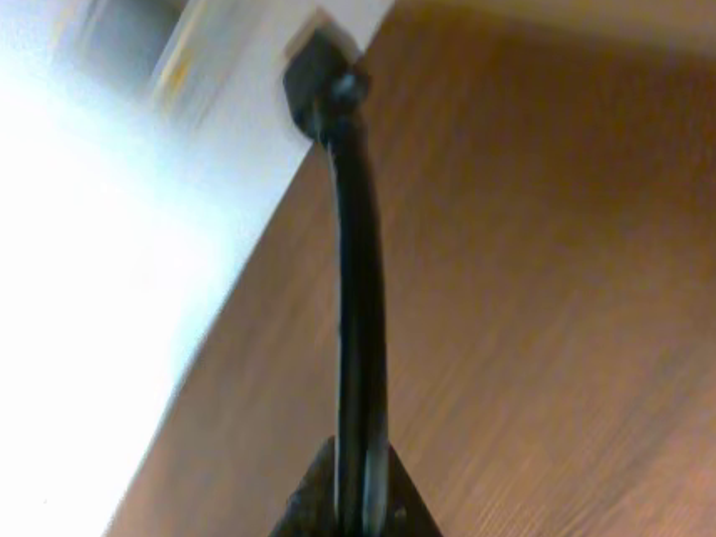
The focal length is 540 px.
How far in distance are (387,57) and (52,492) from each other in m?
0.573

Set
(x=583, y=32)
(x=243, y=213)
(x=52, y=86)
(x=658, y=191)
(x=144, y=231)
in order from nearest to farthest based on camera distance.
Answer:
(x=658, y=191) → (x=52, y=86) → (x=583, y=32) → (x=144, y=231) → (x=243, y=213)

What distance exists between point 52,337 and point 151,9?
29.9 centimetres

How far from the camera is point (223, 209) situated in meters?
0.559

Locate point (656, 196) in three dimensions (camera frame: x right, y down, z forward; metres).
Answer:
(0.209, -0.050, 0.376)

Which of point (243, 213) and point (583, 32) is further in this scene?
point (243, 213)

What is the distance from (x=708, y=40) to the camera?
0.371 meters

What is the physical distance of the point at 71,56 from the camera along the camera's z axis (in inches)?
15.79

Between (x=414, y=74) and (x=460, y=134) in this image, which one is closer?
(x=460, y=134)

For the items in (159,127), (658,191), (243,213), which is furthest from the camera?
(243,213)

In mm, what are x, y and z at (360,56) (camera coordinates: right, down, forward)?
(3, -231, 589)

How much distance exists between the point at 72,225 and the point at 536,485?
1.384 ft

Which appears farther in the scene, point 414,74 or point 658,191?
point 414,74

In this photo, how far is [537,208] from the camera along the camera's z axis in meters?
0.426

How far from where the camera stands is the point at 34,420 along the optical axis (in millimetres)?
517

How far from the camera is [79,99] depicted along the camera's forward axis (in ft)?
1.389

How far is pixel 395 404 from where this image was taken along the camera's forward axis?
17.87 inches

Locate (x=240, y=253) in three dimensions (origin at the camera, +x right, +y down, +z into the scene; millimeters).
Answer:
(-129, -17, 598)

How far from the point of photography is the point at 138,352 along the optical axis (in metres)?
0.563

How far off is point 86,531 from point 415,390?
44.7 centimetres

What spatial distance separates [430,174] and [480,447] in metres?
0.238

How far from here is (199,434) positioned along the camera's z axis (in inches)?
22.86

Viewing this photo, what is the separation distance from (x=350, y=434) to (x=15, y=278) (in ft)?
1.524
